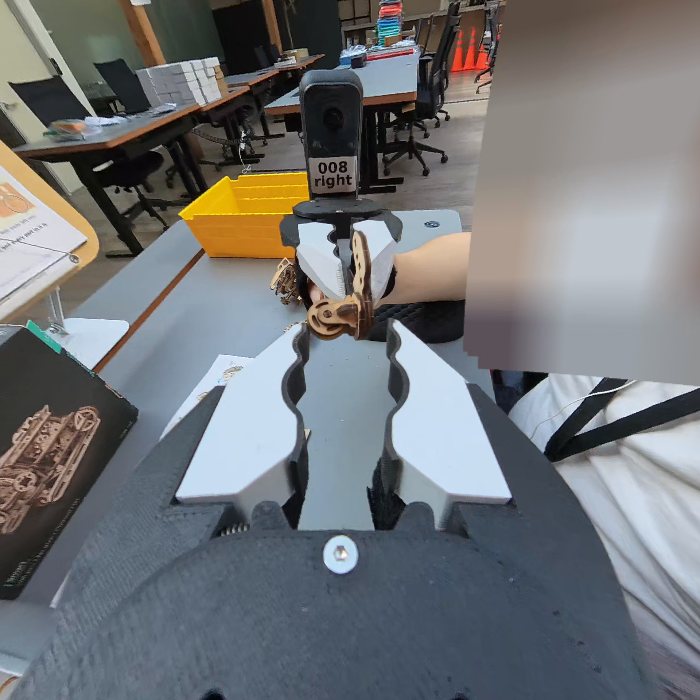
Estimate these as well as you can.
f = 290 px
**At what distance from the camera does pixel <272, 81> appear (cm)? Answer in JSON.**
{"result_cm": 413.8}

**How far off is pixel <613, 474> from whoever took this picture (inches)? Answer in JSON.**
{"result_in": 10.5}

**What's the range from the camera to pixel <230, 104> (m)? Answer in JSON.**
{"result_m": 3.067}

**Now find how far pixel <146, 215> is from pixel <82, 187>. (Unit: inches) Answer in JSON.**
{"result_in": 77.3}

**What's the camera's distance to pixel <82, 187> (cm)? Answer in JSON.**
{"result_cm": 391.0}

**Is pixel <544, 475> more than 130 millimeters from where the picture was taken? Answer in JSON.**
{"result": false}

